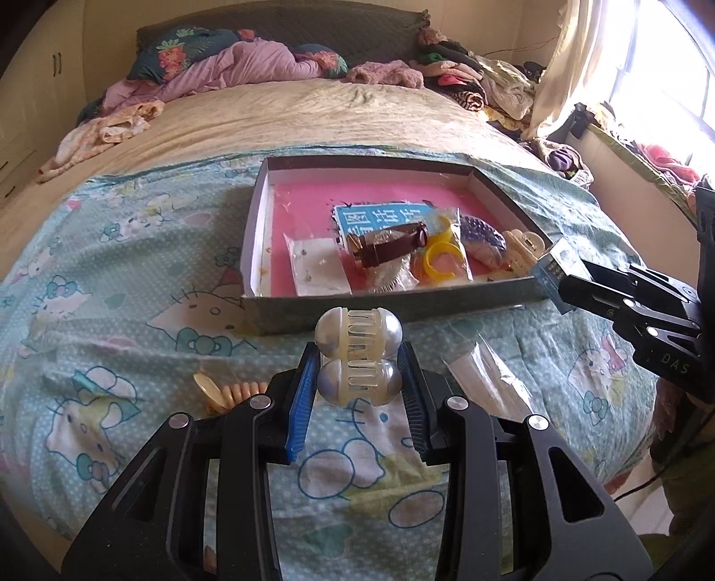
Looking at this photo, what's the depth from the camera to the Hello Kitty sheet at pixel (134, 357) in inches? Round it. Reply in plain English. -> The distance between the lens and the Hello Kitty sheet at pixel (134, 357) is 6in.
